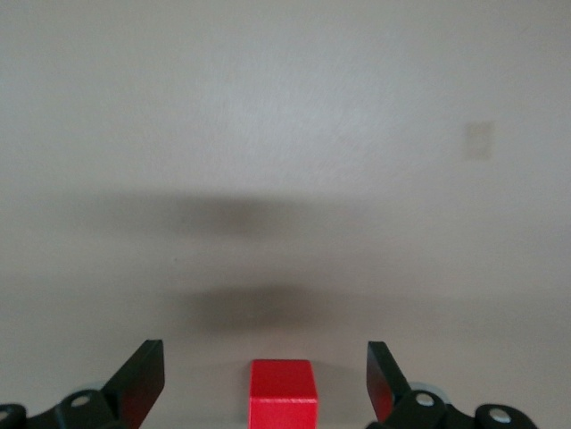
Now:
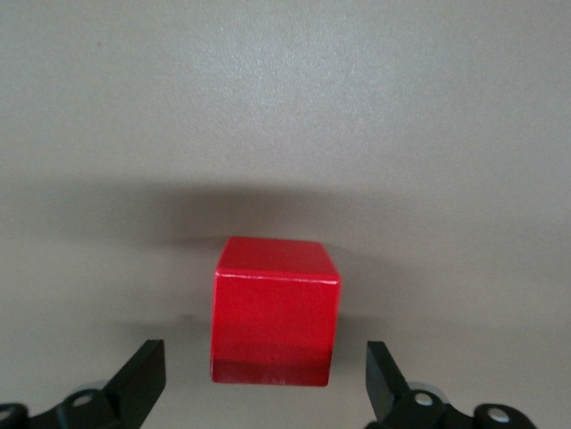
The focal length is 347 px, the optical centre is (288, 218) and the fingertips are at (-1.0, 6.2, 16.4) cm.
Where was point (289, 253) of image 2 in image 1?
[289, 375]
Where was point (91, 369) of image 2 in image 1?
out of view
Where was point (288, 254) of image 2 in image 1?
[289, 376]
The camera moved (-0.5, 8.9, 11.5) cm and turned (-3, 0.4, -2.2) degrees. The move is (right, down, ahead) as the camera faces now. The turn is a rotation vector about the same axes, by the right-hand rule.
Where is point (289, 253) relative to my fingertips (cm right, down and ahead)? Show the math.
In image 1: (289, 375)
Lens distortion: small
Without the rotation = (289, 375) rotated by (3, -0.4, 2.2) degrees = (281, 353)
Shift in y = 353 - 253 = 100 px
Pixels from centre = 353 - 218 = 135 px
Depth = (focal length * move down - pixels from centre * move ahead) / shift = (347 * 8.9 - 135 * 11.5) / 100 = (3088.3 - 1552.5) / 100 = 1535.8 / 100 = 15.4 cm
Right of the camera = (x - centre x) * depth / focal length = (289 - 288) * 15.4 / 347 = 0.0 cm
Down from the camera = (y - centre y) * depth / focal length = (253 - 218) * 15.4 / 347 = 1.6 cm
Offset = (right, down, depth) - fingertips = (0.0, 1.6, 15.4) - (-1.0, 6.2, 16.4) = (1.0, -4.6, -1.0) cm
Between the fingers? no
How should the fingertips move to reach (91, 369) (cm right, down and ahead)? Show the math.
In image 1: out of view, so can't triangulate
Estimated depth ~ 17.6 cm
Right of the camera ~ -10.1 cm
Down from the camera ~ 7.8 cm
Offset = (right, down, depth) - fingertips = (-10.1, 7.8, 17.6) - (-1.0, 6.2, 16.4) = (-9.1, 1.6, 1.2) cm
Between the fingers? no
